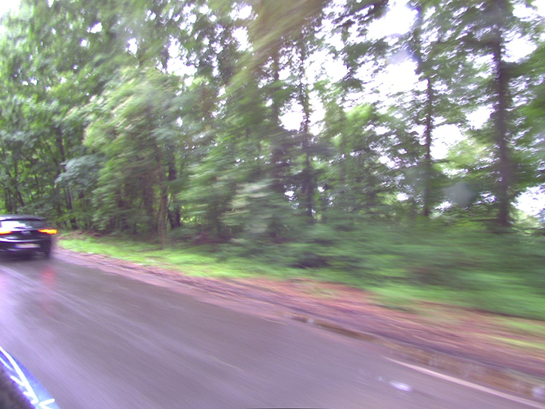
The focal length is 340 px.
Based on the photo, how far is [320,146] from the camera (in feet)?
33.3

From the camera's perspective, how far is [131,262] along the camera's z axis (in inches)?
426

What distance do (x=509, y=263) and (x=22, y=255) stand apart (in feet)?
41.2

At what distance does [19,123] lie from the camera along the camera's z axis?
21521mm

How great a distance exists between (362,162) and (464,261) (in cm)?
2705

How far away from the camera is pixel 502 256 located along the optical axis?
22.2 ft

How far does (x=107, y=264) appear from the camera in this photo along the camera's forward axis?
10913mm

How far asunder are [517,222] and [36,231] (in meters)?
15.0

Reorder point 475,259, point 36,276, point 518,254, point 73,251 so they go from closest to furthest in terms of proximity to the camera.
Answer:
point 475,259 → point 518,254 → point 36,276 → point 73,251

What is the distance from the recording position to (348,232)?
30.1ft

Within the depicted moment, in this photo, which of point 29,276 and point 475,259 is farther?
point 29,276

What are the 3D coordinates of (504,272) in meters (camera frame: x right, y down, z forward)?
(4.85, 1.39, 6.88)

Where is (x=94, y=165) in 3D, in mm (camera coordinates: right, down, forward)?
(-9344, -1983, 18334)

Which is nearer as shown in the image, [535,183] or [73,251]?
[535,183]

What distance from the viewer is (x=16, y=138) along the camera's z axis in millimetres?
24032

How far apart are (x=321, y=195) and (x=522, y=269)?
5.54m

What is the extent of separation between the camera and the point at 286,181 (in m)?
10.7

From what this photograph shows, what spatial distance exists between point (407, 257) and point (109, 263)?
8.92 meters

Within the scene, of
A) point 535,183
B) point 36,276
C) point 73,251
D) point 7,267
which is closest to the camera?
point 36,276

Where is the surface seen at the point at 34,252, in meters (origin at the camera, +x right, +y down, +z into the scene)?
(-7.00, 1.37, 10.40)

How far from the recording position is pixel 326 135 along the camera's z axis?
1331 centimetres

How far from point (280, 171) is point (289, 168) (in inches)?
82.8

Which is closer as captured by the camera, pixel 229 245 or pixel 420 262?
pixel 420 262
